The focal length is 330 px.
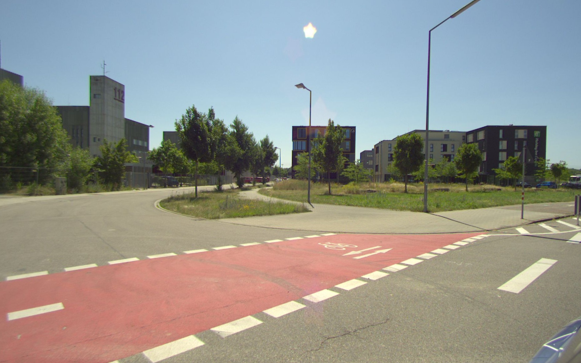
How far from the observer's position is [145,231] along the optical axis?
9.37 meters

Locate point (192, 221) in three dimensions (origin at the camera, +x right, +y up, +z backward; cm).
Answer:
(-356, -140, -1197)

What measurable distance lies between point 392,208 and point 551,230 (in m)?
6.88

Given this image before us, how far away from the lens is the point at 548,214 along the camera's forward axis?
14.6 m

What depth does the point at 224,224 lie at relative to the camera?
440 inches

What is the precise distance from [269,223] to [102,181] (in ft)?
90.7

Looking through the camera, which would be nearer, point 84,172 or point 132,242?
point 132,242

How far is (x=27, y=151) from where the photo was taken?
85.9 ft

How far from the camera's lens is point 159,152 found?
1893 inches

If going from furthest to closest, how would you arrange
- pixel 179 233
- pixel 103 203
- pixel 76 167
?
pixel 76 167, pixel 103 203, pixel 179 233

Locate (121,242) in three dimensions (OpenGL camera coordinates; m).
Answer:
(-3.93, -1.37, -7.63)

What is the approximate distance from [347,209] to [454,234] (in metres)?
6.82

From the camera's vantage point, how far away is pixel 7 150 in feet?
81.4

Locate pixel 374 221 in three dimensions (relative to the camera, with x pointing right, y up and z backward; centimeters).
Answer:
(309, -140, -1195)

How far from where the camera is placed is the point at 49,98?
28.4 metres

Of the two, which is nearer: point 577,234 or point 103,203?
point 577,234

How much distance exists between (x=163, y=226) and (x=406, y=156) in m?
32.9

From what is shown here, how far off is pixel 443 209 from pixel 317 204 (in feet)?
22.1

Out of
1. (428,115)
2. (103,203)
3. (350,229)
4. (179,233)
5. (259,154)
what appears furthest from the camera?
(259,154)

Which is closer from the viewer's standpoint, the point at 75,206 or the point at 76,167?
the point at 75,206

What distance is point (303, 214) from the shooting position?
46.2ft

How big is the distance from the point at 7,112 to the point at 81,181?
727cm

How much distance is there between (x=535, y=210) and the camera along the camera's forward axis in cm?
1631
